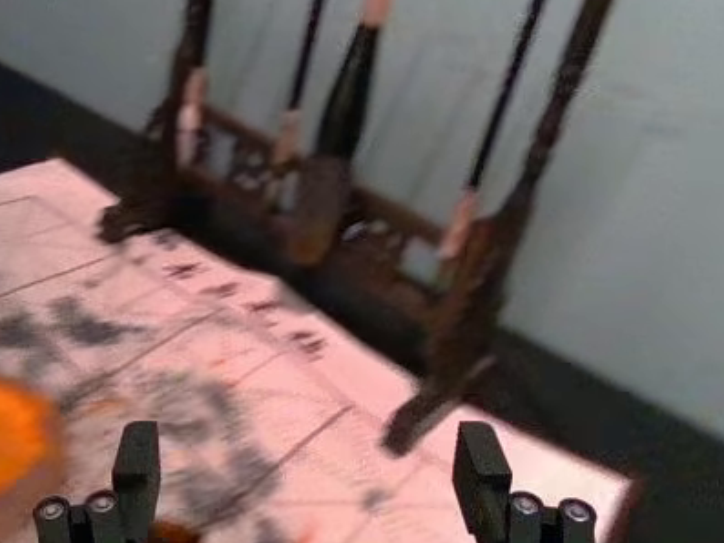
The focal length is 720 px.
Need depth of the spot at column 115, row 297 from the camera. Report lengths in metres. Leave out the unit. 0.438
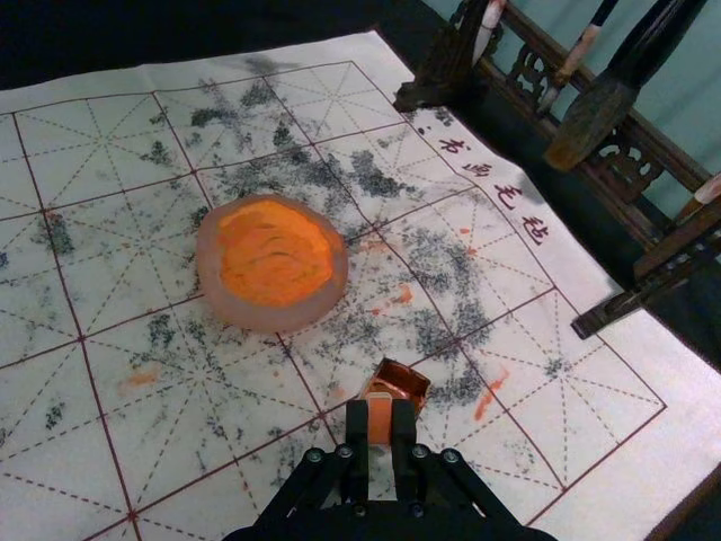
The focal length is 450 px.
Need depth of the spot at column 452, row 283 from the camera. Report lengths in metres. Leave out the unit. 0.303
